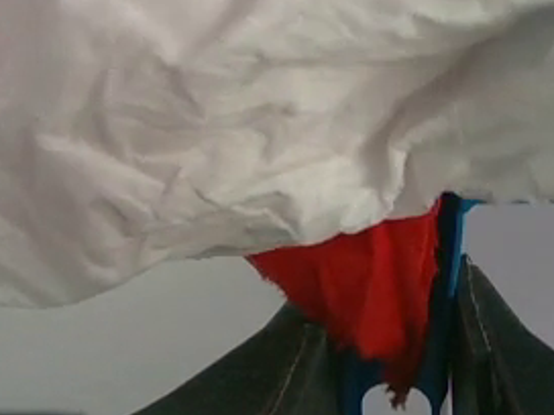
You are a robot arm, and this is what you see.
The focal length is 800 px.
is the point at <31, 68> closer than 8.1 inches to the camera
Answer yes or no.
yes

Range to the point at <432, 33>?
Its depth is about 3.4 inches.

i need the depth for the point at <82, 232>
It's about 3.8 inches away.

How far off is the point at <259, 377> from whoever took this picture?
3.7 inches or so.

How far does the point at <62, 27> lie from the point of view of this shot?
Looks like 3.4 inches.

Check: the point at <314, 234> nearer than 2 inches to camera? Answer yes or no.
no

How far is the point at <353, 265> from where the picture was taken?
The camera is 4.4 inches from the point at <353, 265>.

